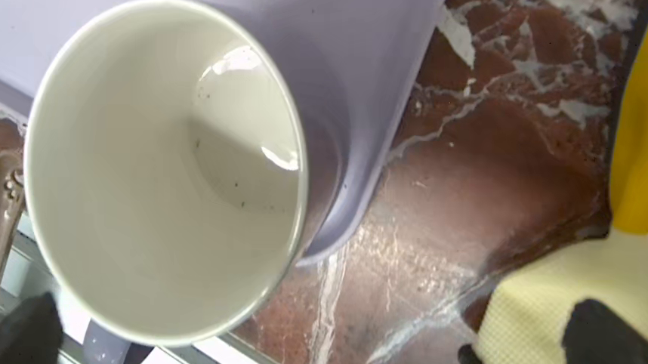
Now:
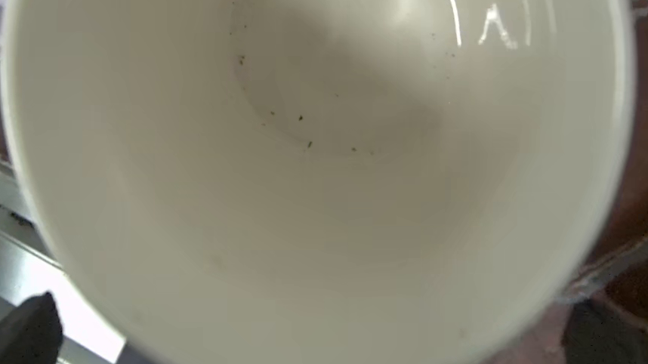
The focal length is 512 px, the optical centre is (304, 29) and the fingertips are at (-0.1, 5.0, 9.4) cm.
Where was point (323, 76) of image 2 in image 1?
[254, 155]
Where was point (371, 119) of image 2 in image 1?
[283, 186]
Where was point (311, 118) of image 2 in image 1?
[243, 184]
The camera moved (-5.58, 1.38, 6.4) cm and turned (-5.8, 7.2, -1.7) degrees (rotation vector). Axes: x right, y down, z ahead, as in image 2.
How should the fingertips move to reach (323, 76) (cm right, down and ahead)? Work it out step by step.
Same point in image 1: (254, 155)
Lens distortion: small
With the camera's turn undone = (254, 155) rotated by (5.8, -7.2, 1.7) degrees = (186, 101)
Shift in x = 186 − 323 = -137 px
Pixels from centre = 186 − 304 = -118 px
Depth = (focal length × move right − pixels from centre × move ahead) / shift = (512 × (-5.58) − (-118) × 6.4) / (-137) = (-2856.96 − (-755.2)) / (-137) = -2101.76 / (-137) = 15.3 cm
Right of the camera = (x − centre x) × depth / focal length = (323 − 304) × 15.3 / 512 = 0.6 cm
Down from the camera = (y − centre y) × depth / focal length = (76 − 29) × 15.3 / 512 = 1.4 cm
From the fingertips = (right, down, depth) − fingertips = (0.6, 1.4, 15.3) − (-0.1, 5.0, 9.4) = (0.7, -3.6, 5.9) cm
Between the fingers? no
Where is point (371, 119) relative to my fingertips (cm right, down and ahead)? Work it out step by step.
Same point in image 1: (283, 186)
Lens distortion: small
With the camera's turn undone = (283, 186) rotated by (5.8, -7.2, 1.7) degrees = (215, 131)
Shift in x = 215 − 371 = -156 px
Pixels from centre = 215 − 304 = -89 px
Depth = (focal length × move right − pixels from centre × move ahead) / shift = (512 × (-5.58) − (-89) × 6.4) / (-156) = (-2856.96 − (-569.6)) / (-156) = -2287.36 / (-156) = 14.7 cm
Right of the camera ≈ 1.9 cm
Down from the camera ≈ 2.4 cm
From the fingertips = (right, down, depth) − fingertips = (1.9, 2.4, 14.7) − (-0.1, 5.0, 9.4) = (2.0, -2.6, 5.3) cm
Between the fingers? no
